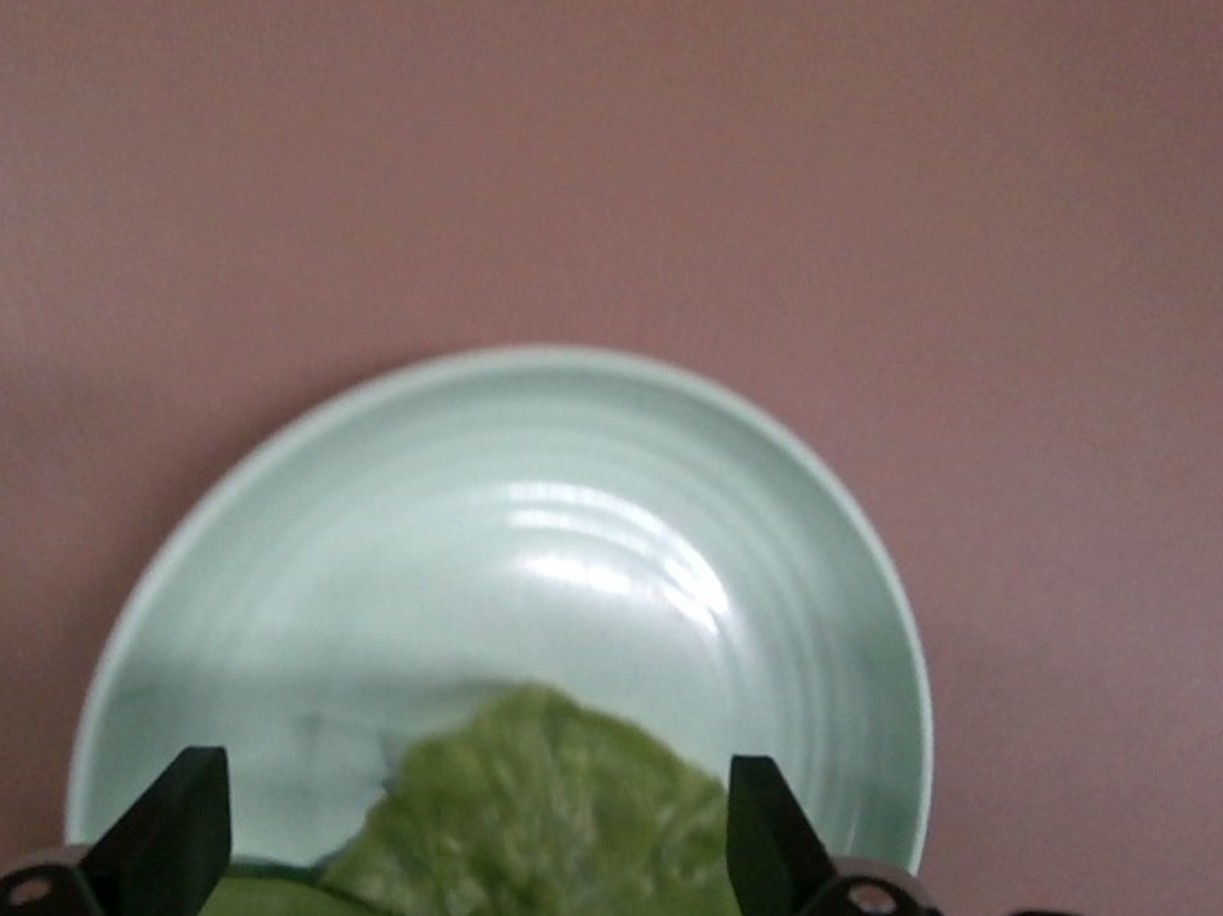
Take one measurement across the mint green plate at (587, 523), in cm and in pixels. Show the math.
Actual size: about 17.3 cm
Edges: (130, 603), (907, 608)
Size in pixels = sqrt((907 - 130)^2 + (608 - 603)^2) = 777 px
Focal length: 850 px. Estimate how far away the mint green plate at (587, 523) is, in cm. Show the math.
Distance = focal length * actual size / size in pixels = 850 * 17.3 / 777 = 18.9 cm
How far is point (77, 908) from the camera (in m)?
0.104
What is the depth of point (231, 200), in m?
0.177
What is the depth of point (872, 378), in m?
0.220
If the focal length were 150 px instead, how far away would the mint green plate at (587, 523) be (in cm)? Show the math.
Distance = focal length * actual size / size in pixels = 150 * 17.3 / 777 = 3.3 cm
